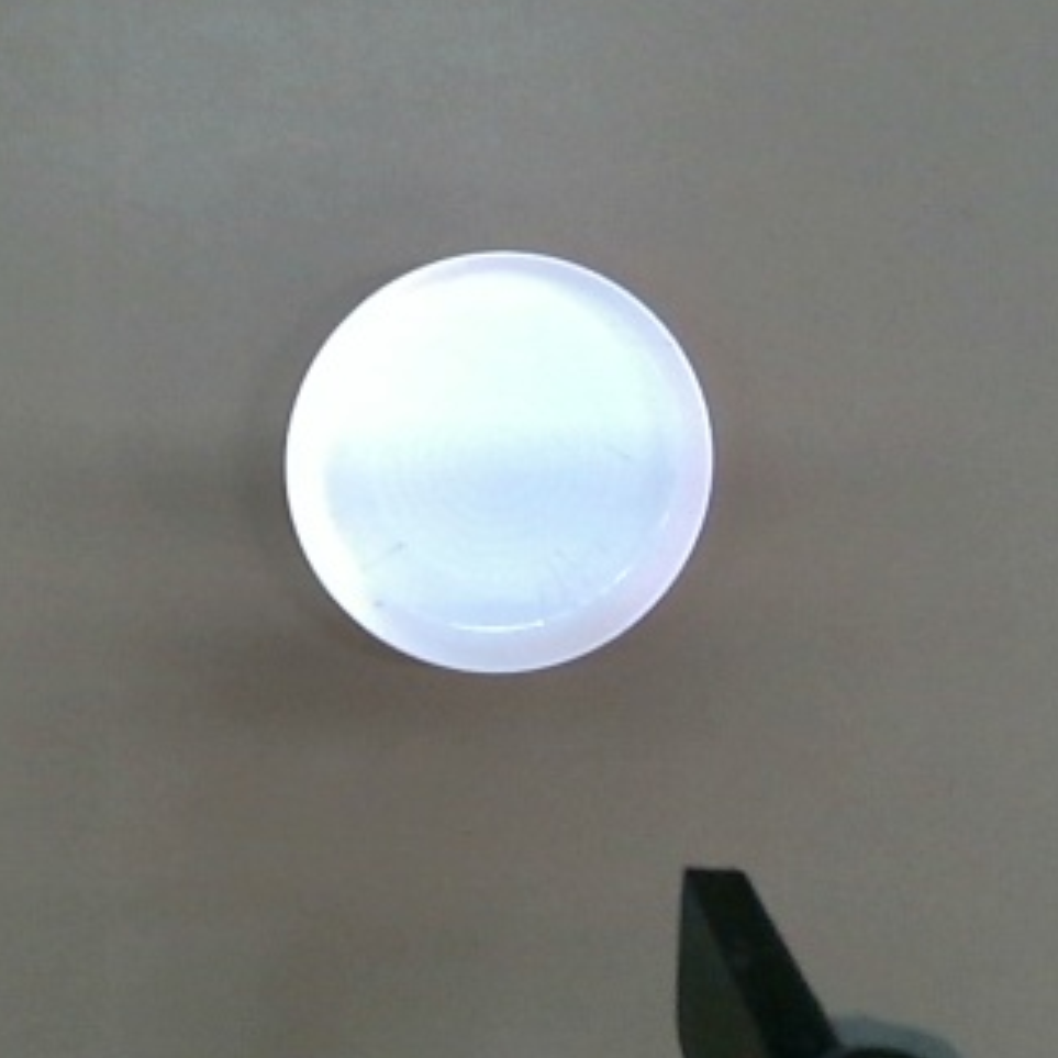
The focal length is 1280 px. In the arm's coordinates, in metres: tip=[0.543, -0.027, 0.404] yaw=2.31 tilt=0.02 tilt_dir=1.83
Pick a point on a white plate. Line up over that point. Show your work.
White plate: pixel (499, 469)
Spot straight below the gripper: (352, 455)
Gap right in the image ≈ 0.065 m
Gap up in the image ≈ -0.008 m
Image right, in the arm's axes = (cos(yaw), sin(yaw)) = (cos(2.31), sin(2.31)) = (-0.674, 0.739)
Image up, in the arm's axes = (-sin(yaw), cos(yaw)) = (-0.739, -0.674)
Move = gap right * image right + gap up * image up = 0.065 * (-0.674, 0.739) + (-0.008) * (-0.739, -0.674) = (-0.038, 0.053) m
New position = tip + move = (0.543, -0.027) + (-0.038, 0.053) = (0.505, 0.026) m
Length of the move = sqrt((-0.038)^2 + 0.053^2) = 0.065 m
Already lined up (within 0.02 m)? 0.065 >= 0.02, so no
